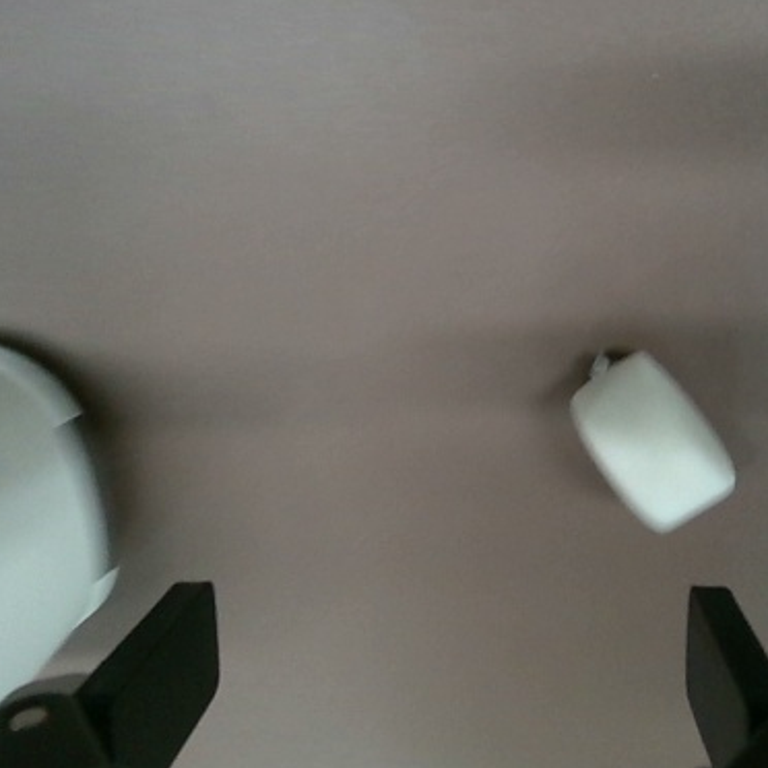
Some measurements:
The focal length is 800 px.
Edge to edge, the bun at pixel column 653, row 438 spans 4.2 cm.
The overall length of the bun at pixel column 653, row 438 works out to 6.6 cm.
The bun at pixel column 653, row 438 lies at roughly 27.8 cm from the camera.
